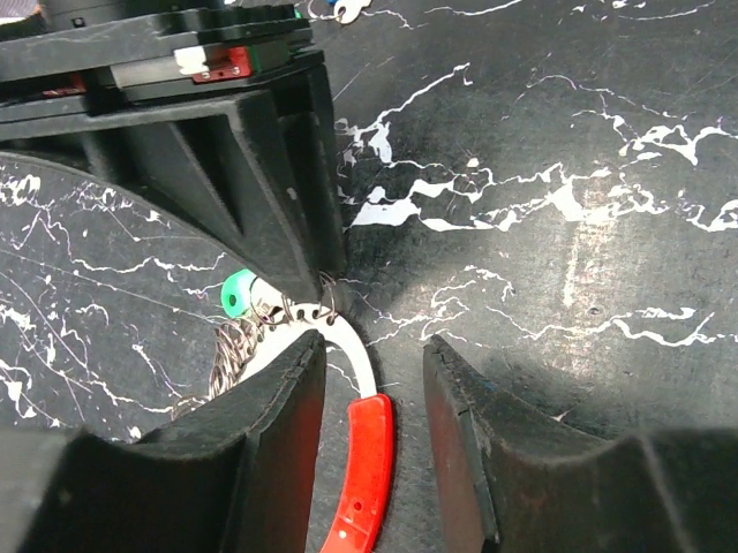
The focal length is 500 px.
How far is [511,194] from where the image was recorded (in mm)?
180

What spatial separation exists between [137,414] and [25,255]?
0.193 metres

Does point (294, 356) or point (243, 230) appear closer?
point (294, 356)

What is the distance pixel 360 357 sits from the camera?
0.199 metres

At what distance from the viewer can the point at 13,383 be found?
1.149 ft

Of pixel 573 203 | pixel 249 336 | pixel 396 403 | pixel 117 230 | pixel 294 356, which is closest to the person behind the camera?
pixel 294 356

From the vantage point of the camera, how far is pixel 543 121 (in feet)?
0.586

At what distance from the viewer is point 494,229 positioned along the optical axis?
18.1cm

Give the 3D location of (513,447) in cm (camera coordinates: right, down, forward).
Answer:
(1.8, 2.2, 6.2)

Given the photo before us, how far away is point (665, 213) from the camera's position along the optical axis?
152 mm

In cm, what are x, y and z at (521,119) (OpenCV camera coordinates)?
(5.7, -5.8, 18.3)

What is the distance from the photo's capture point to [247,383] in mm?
101

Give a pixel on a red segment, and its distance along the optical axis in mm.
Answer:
(362,462), 183 mm

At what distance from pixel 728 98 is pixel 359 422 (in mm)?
162

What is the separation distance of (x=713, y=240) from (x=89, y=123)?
7.44 inches

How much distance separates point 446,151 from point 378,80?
0.054 metres

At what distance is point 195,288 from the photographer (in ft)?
0.867

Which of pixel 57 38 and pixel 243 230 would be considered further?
pixel 243 230
